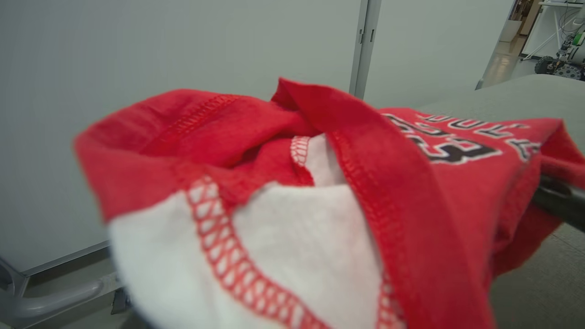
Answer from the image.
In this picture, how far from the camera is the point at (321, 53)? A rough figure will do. 60 cm
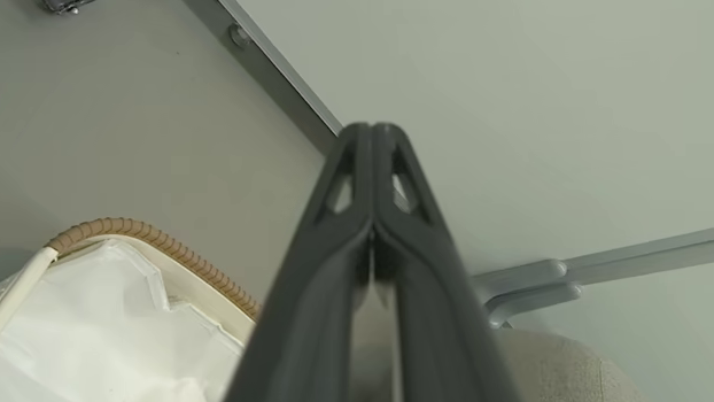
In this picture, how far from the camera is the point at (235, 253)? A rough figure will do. 67 cm
